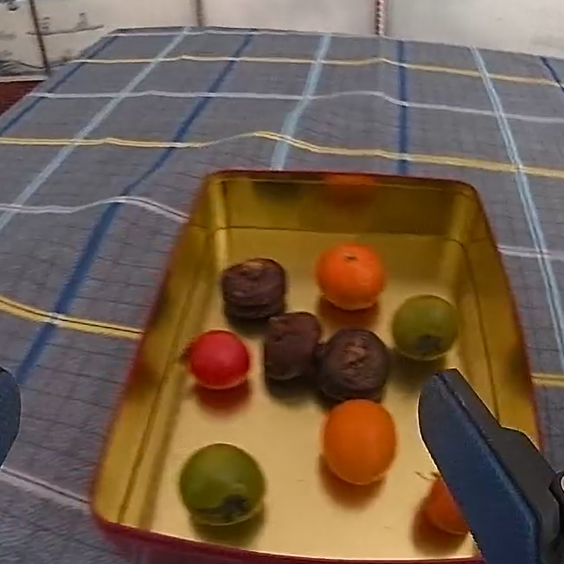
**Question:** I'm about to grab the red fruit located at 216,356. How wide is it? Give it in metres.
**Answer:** Around 0.030m across.

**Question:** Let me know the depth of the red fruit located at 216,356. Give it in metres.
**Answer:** 0.256m, roughly.

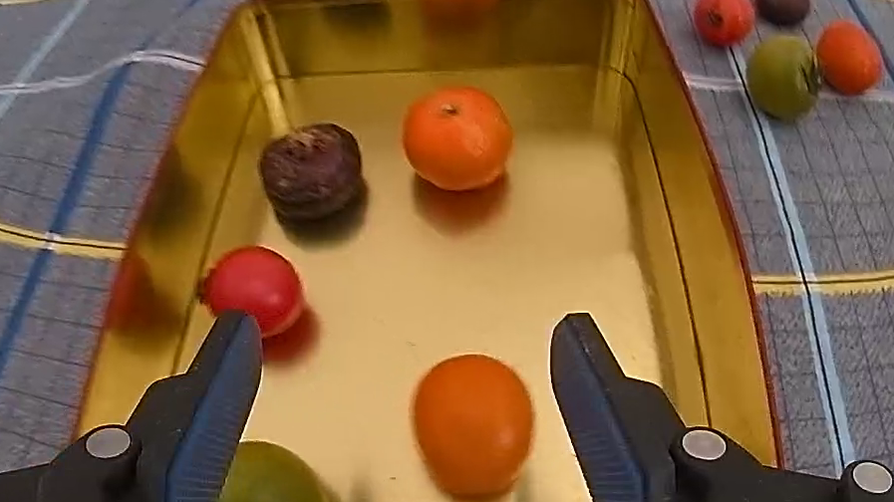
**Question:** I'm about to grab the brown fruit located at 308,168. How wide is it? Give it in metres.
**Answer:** Around 0.038m across.

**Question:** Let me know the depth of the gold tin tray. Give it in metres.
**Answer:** 0.223m, roughly.

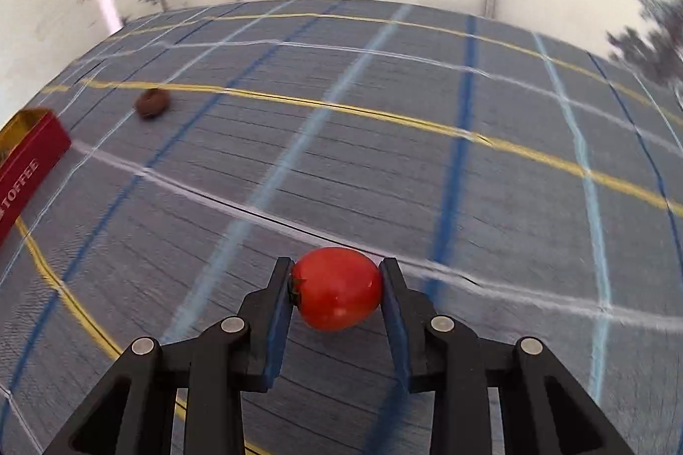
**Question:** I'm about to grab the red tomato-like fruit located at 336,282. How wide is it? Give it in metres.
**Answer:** Around 0.032m across.

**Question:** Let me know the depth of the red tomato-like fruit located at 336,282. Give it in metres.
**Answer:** 0.103m, roughly.

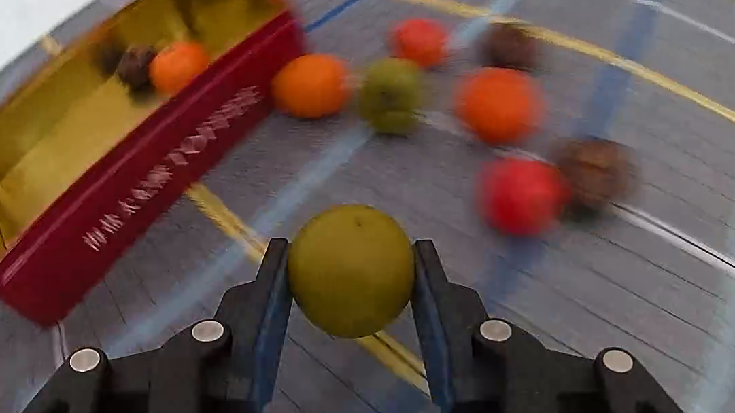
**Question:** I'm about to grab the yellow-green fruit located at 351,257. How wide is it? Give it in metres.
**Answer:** Around 0.031m across.

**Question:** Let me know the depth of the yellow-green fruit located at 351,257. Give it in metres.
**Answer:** 0.095m, roughly.

